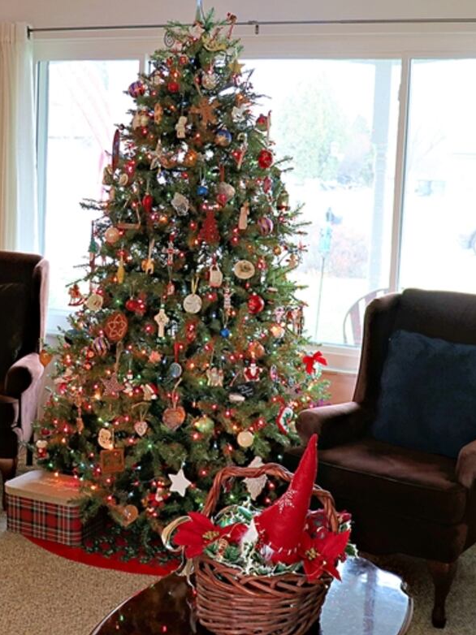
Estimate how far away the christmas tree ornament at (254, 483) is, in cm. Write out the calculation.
Edge pixels: (258, 456), (253, 500)
True size ≈ 14.5 cm
Size in pixels = √((258 - 253)² + (500 - 456)²) = 44 px
Focal length ≈ 980 px
Distance = focal length × true size / size in pixels = 980 × 14.5 / 44 = 323.0 cm
